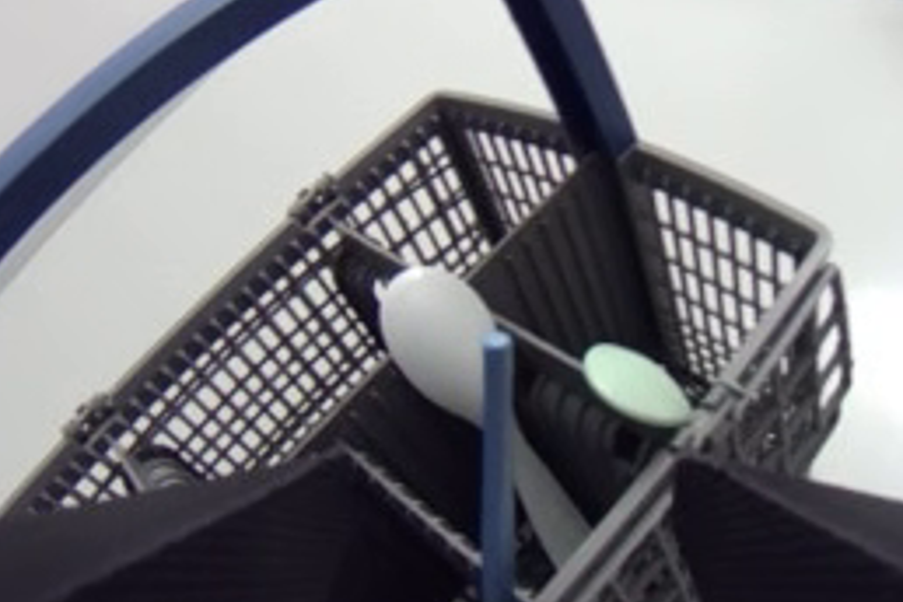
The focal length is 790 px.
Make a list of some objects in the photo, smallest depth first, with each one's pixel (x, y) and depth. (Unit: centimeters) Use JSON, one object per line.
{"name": "light green spoon", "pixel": [628, 383], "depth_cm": 15.4}
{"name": "white plastic spoon", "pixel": [435, 323], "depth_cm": 19.3}

